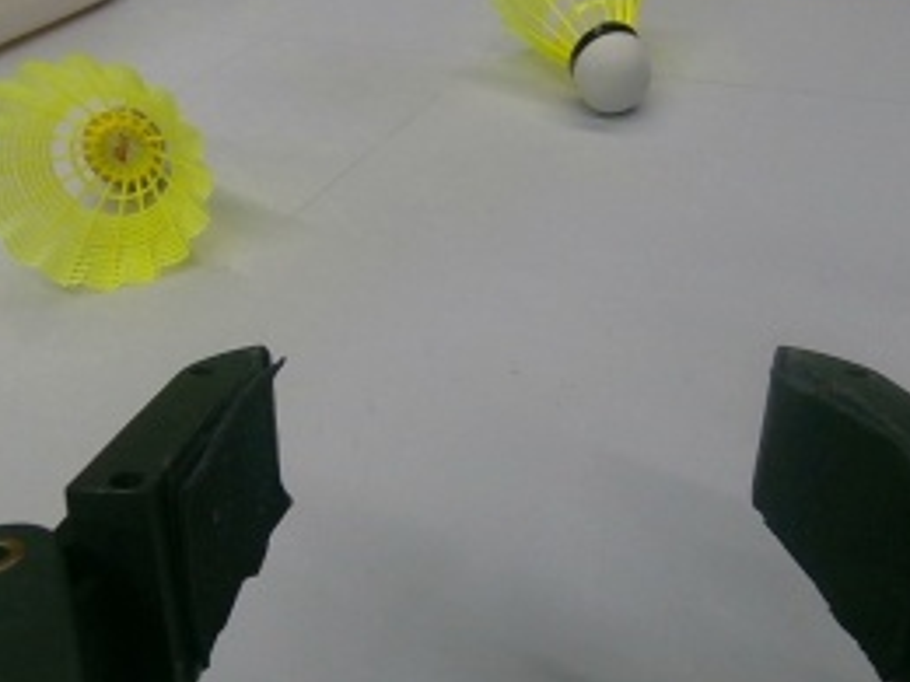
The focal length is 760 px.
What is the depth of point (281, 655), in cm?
13.5
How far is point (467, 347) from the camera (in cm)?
19.0
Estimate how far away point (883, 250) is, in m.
0.202
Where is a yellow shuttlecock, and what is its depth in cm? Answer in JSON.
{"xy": [89, 176], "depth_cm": 24.8}
